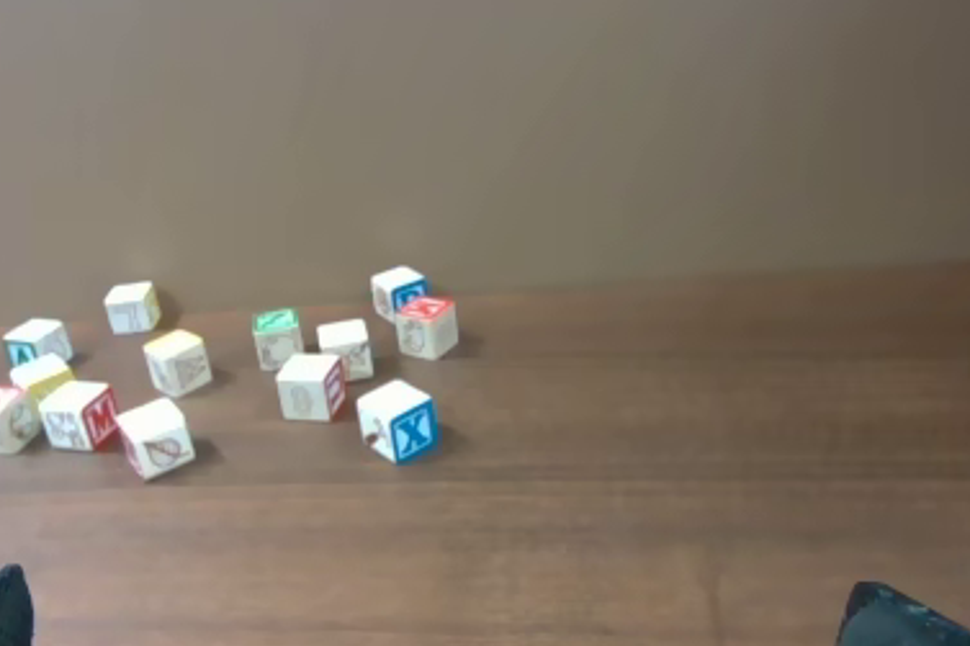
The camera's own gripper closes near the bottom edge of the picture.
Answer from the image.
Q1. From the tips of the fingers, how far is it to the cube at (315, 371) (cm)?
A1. 40.8 centimeters away.

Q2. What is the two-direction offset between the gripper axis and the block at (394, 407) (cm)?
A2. To center the block at (394, 407) on the tool axis, the gripper moves 2.4 centimeters to the left and 16.1 centimeters down.

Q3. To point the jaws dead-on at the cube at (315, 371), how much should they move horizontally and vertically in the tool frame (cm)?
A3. The alignment correction needed for the cube at (315, 371) in the tool frame is 7.4 centimeters to the left and 16.6 centimeters down.

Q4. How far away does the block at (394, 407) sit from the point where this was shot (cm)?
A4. The camera is 44.8 centimeters from the block at (394, 407).

